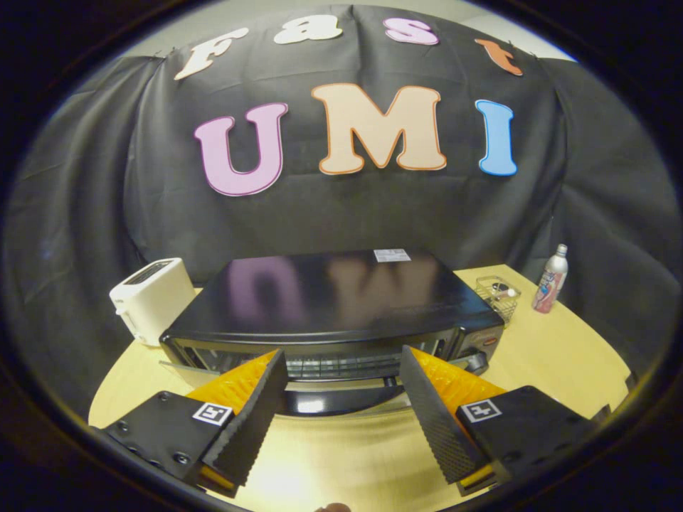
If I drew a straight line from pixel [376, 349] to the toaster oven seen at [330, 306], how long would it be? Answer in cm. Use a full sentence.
The 3D distance between pixel [376, 349] and the toaster oven seen at [330, 306] comes to 6.7 centimetres.

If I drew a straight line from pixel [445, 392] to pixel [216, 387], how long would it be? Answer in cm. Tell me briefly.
The 3D distance between pixel [445, 392] and pixel [216, 387] comes to 10.9 centimetres.

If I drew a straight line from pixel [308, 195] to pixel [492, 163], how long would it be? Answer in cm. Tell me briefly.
The 3D distance between pixel [308, 195] and pixel [492, 163] comes to 57.8 centimetres.

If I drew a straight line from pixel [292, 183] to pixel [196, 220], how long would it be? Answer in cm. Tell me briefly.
The 3D distance between pixel [292, 183] and pixel [196, 220] comes to 34.1 centimetres.

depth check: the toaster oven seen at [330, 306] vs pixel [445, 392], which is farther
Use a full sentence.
Between the toaster oven seen at [330, 306] and pixel [445, 392], the greater distance from the camera belongs to the toaster oven seen at [330, 306].

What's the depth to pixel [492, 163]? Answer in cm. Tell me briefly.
Pixel [492, 163] is at a depth of 56.2 centimetres.

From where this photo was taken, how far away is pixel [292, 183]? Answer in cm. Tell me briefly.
The camera sees pixel [292, 183] at a depth of 58.8 centimetres.

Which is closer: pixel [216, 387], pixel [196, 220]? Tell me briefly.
Depth-wise, of pixel [216, 387] and pixel [196, 220], the nearer is pixel [216, 387].

